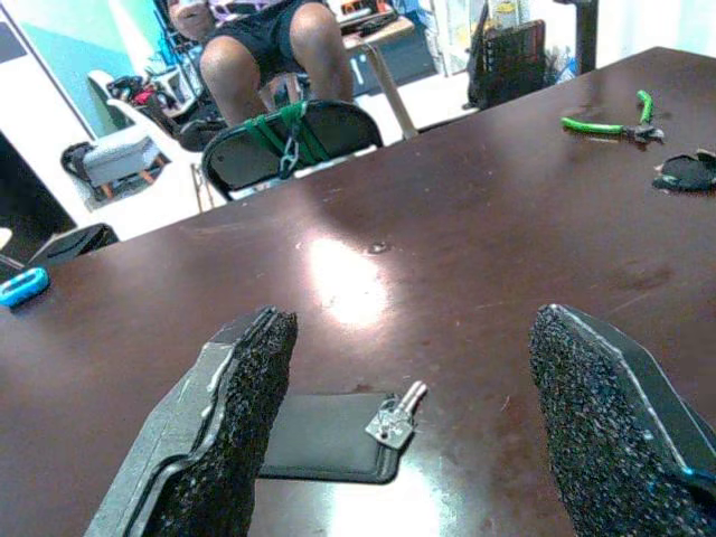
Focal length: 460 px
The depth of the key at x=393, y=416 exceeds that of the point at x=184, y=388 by 22.9 cm.
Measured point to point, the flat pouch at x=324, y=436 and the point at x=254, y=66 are 102.2 cm apart.
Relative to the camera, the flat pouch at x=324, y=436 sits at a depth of 31.1 cm.
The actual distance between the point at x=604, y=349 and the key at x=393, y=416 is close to 23.9 cm.
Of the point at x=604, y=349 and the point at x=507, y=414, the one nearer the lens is the point at x=604, y=349.
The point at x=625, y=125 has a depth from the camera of 51.0 cm.
